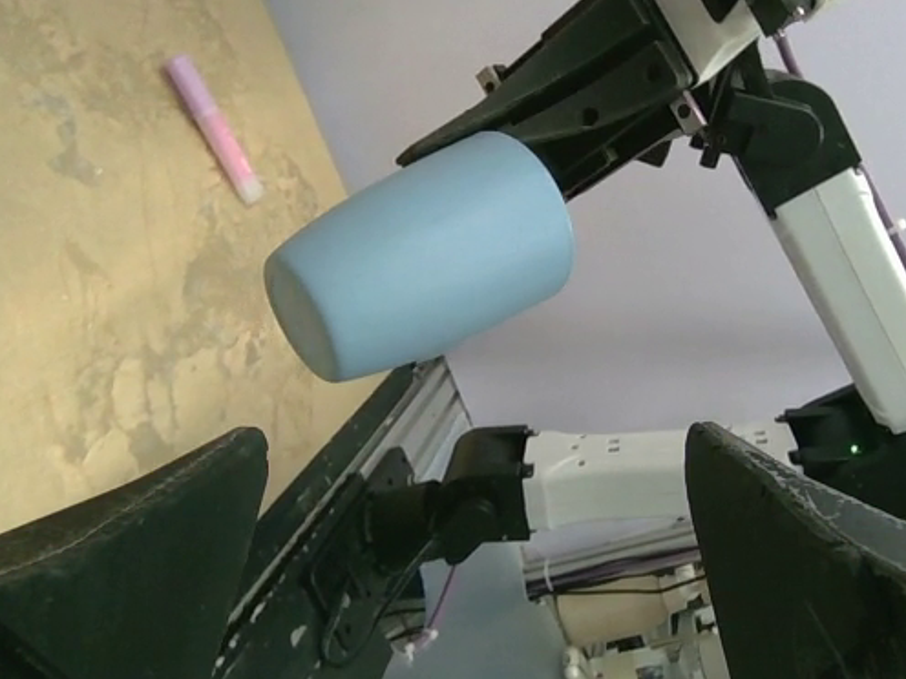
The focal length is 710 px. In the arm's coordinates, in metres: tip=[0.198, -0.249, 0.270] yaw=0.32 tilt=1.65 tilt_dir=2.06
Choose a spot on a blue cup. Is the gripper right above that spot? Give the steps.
Blue cup: pixel (422, 254)
Going straight down, the gripper lands: left of the picture
Offset right in the picture ≈ 0.015 m
Offset up in the picture ≈ 0.116 m
Picture right, in the arm's axes = (cos(yaw), sin(yaw)) = (cos(0.32), sin(0.32)) = (0.949, 0.315)
Picture up, in the arm's axes = (-sin(yaw), cos(yaw)) = (-0.315, 0.949)
Move = offset right * picture right + offset up * picture up = 0.015 * (0.949, 0.315) + 0.116 * (-0.315, 0.949) = (-0.022, 0.115) m
Target = tip + move = (0.198, -0.249) + (-0.022, 0.115) = (0.176, -0.134) m
Distance to move = sqrt((-0.022)^2 + 0.115^2) = 0.117 m
Lined up (within 0.02 m)? 0.117 >= 0.02, so no
